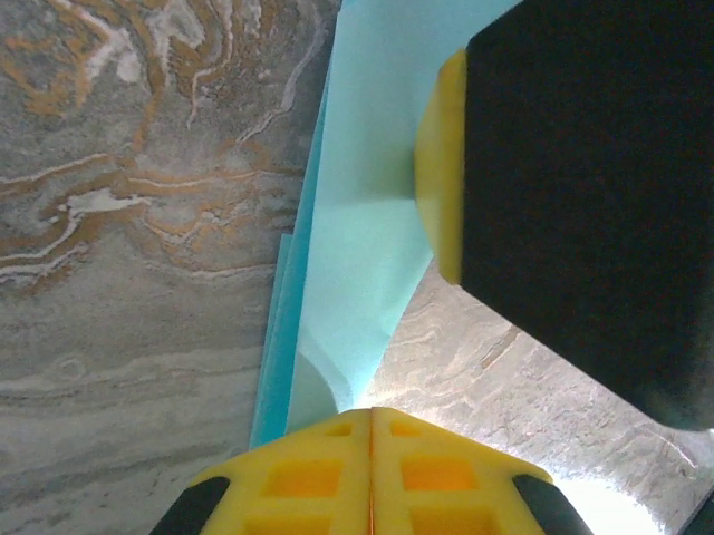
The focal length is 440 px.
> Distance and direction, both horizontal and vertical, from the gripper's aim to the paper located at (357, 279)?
0.3 centimetres left, then 2.7 centimetres up.
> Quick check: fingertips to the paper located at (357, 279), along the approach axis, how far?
2.0 centimetres.
